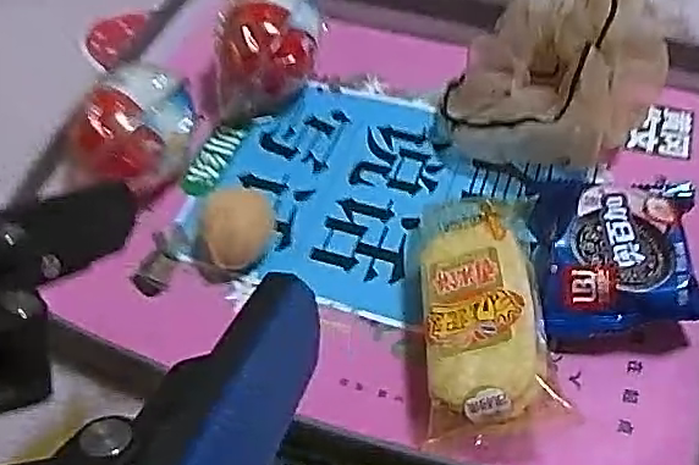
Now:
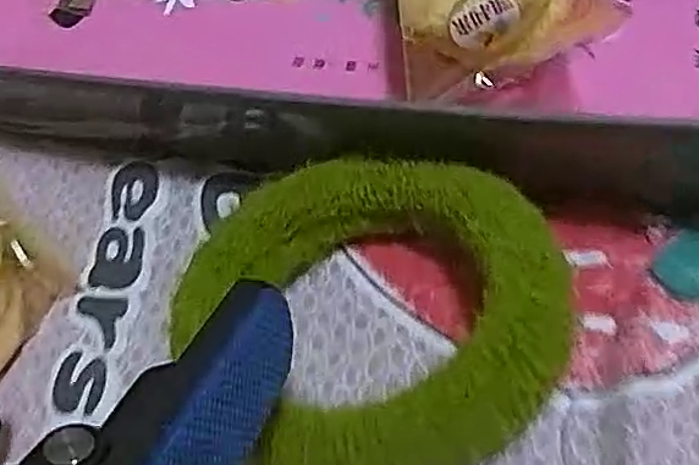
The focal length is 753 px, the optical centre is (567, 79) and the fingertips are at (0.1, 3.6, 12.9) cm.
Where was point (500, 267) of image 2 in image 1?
out of view
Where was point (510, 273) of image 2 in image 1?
out of view
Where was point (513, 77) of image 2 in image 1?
[497, 433]
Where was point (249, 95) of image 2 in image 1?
[311, 420]
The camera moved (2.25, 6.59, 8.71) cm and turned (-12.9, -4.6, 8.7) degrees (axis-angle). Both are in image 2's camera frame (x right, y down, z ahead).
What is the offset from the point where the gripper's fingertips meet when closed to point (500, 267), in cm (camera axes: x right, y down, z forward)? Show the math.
In image 1: out of view, so can't triangulate
Depth ≈ 13.2 cm
Right of the camera = (x - centre x) * depth / focal length = (500 - 567) * 13.2 / 753 = -1.2 cm
Down from the camera = (y - centre y) * depth / focal length = (267 - 79) * 13.2 / 753 = 3.3 cm
From the fingertips = (right, down, depth) - fingertips = (-1.2, 3.3, 13.2) - (0.1, 3.6, 12.9) = (-1.3, -0.3, 0.3) cm
Between the fingers? yes
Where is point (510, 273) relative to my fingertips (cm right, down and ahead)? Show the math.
In image 1: out of view, so can't triangulate
Depth ≈ 13.1 cm
Right of the camera = (x - centre x) * depth / focal length = (510 - 567) * 13.1 / 753 = -1.0 cm
Down from the camera = (y - centre y) * depth / focal length = (273 - 79) * 13.1 / 753 = 3.4 cm
From the fingertips = (right, down, depth) - fingertips = (-1.0, 3.4, 13.1) - (0.1, 3.6, 12.9) = (-1.1, -0.2, 0.2) cm
Between the fingers? yes
